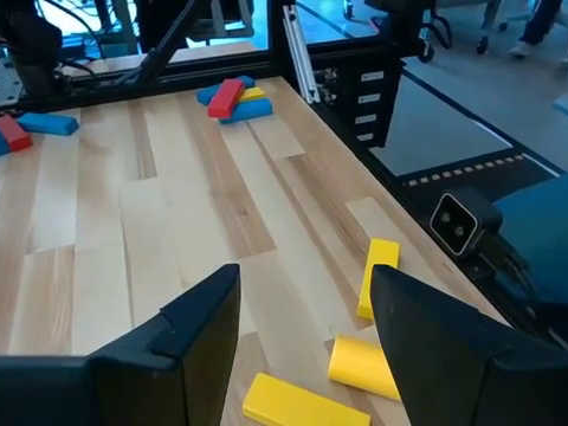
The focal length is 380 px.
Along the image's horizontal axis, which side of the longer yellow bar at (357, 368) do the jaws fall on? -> Left.
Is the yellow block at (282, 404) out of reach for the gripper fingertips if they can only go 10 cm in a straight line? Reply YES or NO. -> YES.
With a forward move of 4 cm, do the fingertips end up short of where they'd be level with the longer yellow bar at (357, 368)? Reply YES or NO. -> YES.
